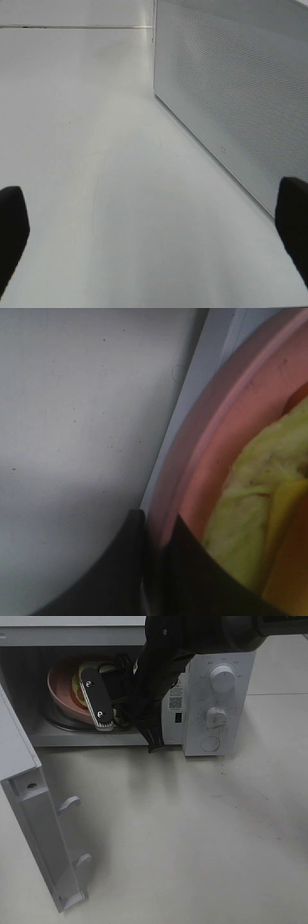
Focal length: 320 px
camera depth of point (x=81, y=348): 19.9 centimetres
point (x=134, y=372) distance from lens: 22.1 centimetres
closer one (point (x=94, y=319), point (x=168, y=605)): Point (x=168, y=605)
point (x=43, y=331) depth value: 18.6 centimetres
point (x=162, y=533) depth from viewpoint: 9.7 centimetres
